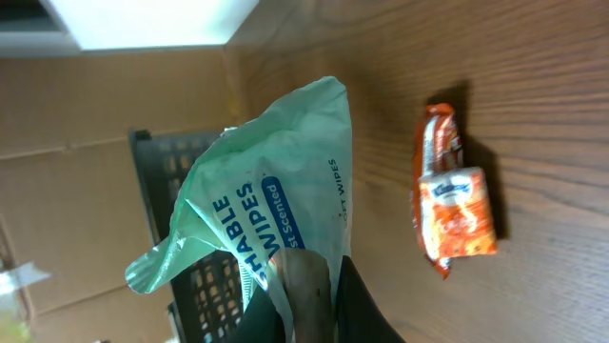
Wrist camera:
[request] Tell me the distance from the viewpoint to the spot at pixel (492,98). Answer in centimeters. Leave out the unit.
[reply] 25.0
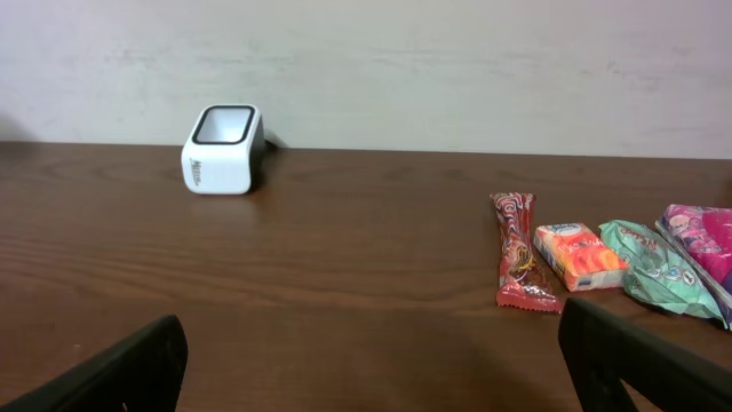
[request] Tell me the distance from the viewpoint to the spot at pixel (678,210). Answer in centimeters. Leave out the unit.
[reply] 35.7
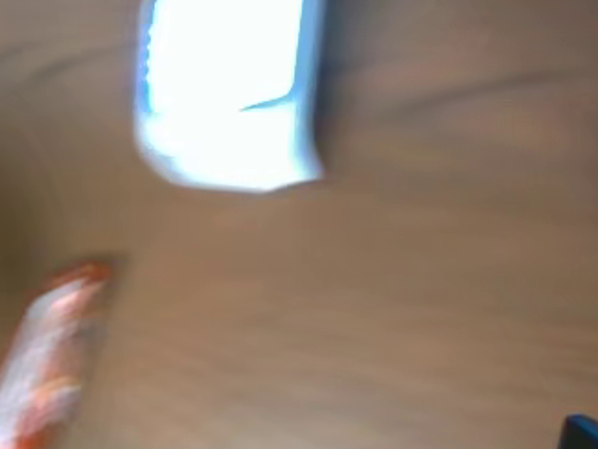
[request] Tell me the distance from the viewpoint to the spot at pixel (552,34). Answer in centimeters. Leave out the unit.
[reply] 38.3
